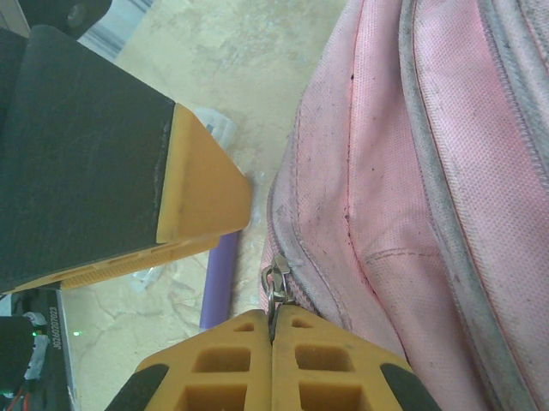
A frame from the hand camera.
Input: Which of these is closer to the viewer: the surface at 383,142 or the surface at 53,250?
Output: The surface at 53,250.
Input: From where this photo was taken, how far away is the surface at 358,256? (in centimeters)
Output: 13.4 cm.
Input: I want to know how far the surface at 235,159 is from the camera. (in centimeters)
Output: 22.9 cm.
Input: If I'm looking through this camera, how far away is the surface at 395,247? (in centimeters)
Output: 12.9 cm.
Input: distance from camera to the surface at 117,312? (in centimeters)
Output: 26.1 cm.
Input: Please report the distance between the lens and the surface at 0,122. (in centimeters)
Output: 6.3 cm.
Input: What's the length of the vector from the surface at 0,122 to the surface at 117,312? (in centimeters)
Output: 23.4 cm.
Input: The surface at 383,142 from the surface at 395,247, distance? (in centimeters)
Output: 4.4 cm.
